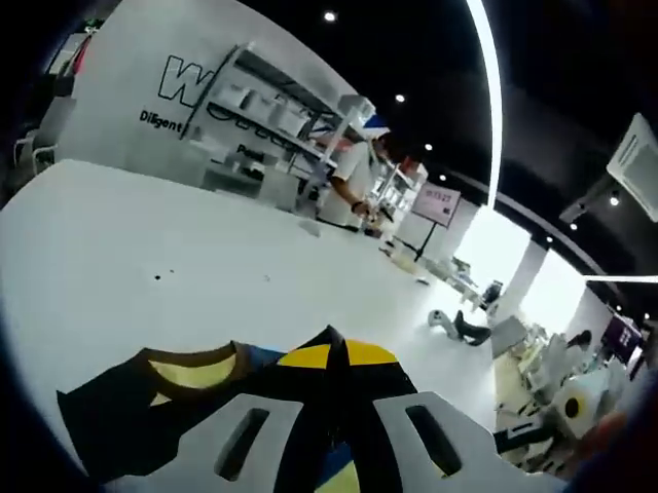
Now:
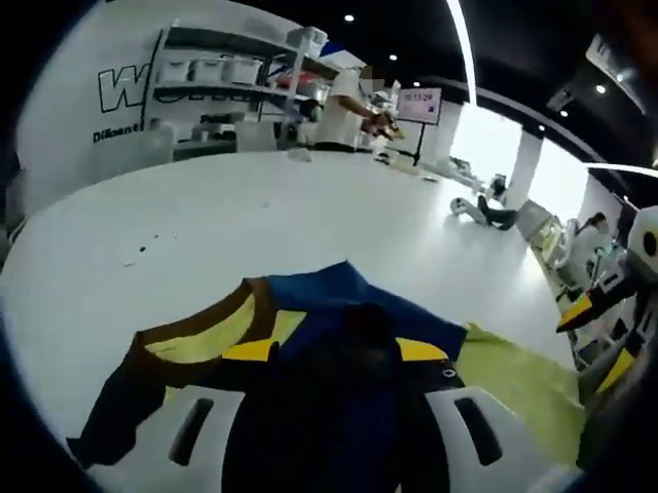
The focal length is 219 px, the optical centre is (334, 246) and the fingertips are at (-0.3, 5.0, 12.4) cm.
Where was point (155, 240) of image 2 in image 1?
[169, 275]
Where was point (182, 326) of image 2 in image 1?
[179, 358]
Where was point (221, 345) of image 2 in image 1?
[205, 382]
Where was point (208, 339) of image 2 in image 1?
[196, 374]
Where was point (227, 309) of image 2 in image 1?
[214, 359]
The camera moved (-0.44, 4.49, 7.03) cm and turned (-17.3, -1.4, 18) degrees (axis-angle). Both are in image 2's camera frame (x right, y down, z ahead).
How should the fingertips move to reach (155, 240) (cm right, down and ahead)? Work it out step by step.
In image 1: (169, 275)
Lens distortion: too large to triangulate
Depth by eye ≈ 21.8 cm
Right of the camera ≈ -23.7 cm
Down from the camera ≈ -0.7 cm
Offset = (right, down, depth) − fingertips = (-23.7, -0.7, 21.8) − (-0.3, 5.0, 12.4) = (-23.4, -5.7, 9.4) cm
Is that point where the fingertips would close? no
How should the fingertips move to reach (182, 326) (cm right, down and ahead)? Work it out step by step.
In image 1: (179, 358)
Lens distortion: significant, but it mostly cancels in the depth
With the camera's turn undone = (179, 358) rotated by (17.3, 1.4, -18) degrees = (232, 318)
Parallax in x = 232 − 182 = 50 px
Pixels from centre = 232 − 334 = -102 px
Depth = (focal length × move right − pixels from centre × move ahead) ÷ parallax = (219 × (-0.44) − (-102) × 7.03) ÷ 50 = (-96.36 − (-717.06)) ÷ 50 = 620.7 ÷ 50 = 12.4 cm
Right of the camera ≈ -11.2 cm
Down from the camera ≈ 5.9 cm
Offset = (right, down, depth) − fingertips = (-11.2, 5.9, 12.4) − (-0.3, 5.0, 12.4) = (-10.9, 0.9, 0.0) cm
Is that point where the fingertips would close? no
